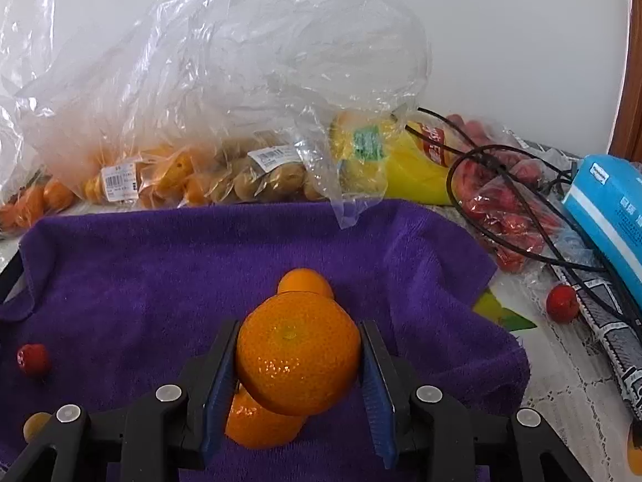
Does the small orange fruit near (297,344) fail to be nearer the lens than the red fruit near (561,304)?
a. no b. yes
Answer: a. no
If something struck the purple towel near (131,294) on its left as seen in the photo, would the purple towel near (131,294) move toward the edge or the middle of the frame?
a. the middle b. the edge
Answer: a. the middle
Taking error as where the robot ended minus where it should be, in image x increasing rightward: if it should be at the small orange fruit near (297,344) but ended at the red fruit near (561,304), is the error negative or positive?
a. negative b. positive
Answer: b. positive
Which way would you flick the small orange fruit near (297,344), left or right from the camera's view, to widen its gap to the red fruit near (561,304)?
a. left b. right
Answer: a. left
